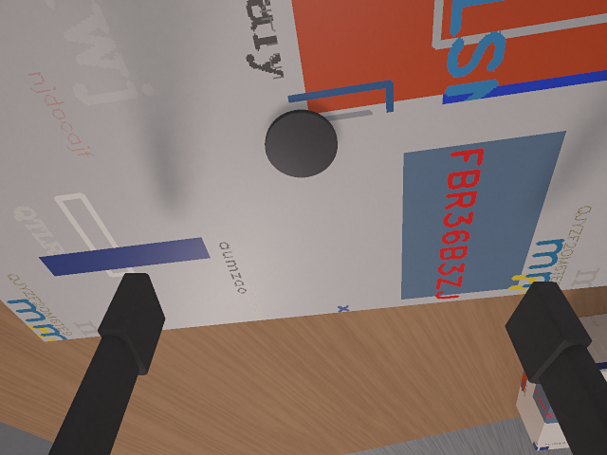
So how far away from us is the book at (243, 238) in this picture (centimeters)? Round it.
~12 centimeters
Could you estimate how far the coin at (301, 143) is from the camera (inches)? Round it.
~4 inches
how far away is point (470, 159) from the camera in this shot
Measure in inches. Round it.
~4 inches
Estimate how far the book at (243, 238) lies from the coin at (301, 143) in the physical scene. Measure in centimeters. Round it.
~4 centimeters
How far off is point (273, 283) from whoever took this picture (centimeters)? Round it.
~14 centimeters
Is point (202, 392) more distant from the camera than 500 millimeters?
No
